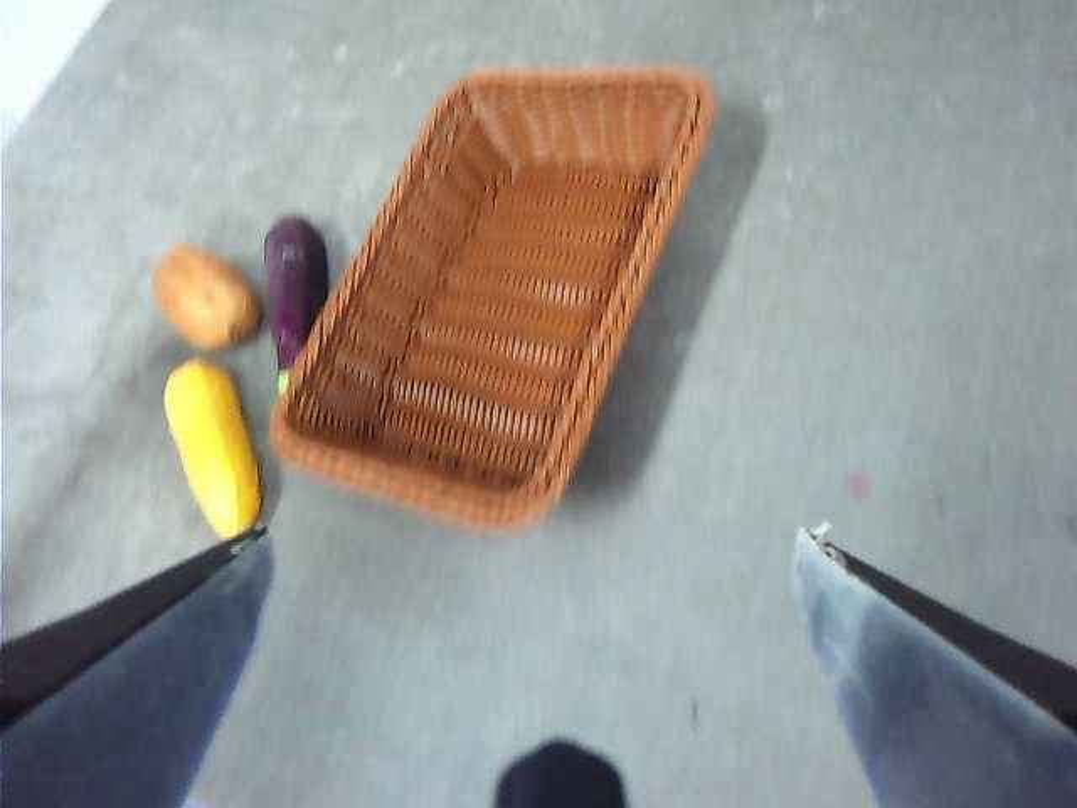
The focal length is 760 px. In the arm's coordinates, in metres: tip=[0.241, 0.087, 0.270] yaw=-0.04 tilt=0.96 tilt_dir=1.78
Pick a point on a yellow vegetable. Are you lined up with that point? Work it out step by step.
Yellow vegetable: pixel (212, 445)
Where the gripper would land if lowered vertically: (731, 745)
Gap right in the image: about -0.307 m
Gap up in the image: about 0.183 m
Image right, in the arm's axes = (cos(yaw), sin(yaw)) = (cos(-0.04), sin(-0.04)) = (0.999, -0.040)
Image up, in the arm's axes = (-sin(yaw), cos(yaw)) = (0.040, 0.999)
Move = gap right * image right + gap up * image up = -0.307 * (0.999, -0.040) + 0.183 * (0.040, 0.999) = (-0.299, 0.195) m
Target = tip + move = (0.241, 0.087) + (-0.299, 0.195) = (-0.058, 0.282) m
Length of the move = sqrt((-0.299)^2 + 0.195^2) = 0.357 m
Lined up (within 0.02 m)? 0.357 >= 0.02, so no
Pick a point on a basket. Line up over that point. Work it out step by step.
Basket: pixel (497, 288)
Where the gripper would land if lowered vertically: (731, 745)
Gap right in the image: about -0.118 m
Gap up in the image: about 0.275 m
Image right, in the arm's axes = (cos(yaw), sin(yaw)) = (cos(-0.04), sin(-0.04)) = (0.999, -0.040)
Image up, in the arm's axes = (-sin(yaw), cos(yaw)) = (0.040, 0.999)
Move = gap right * image right + gap up * image up = -0.118 * (0.999, -0.040) + 0.275 * (0.040, 0.999) = (-0.107, 0.279) m
Target = tip + move = (0.241, 0.087) + (-0.107, 0.279) = (0.134, 0.366) m
Length of the move = sqrt((-0.107)^2 + 0.279^2) = 0.299 m
Lined up already (within 0.02 m)? 0.299 >= 0.02, so no
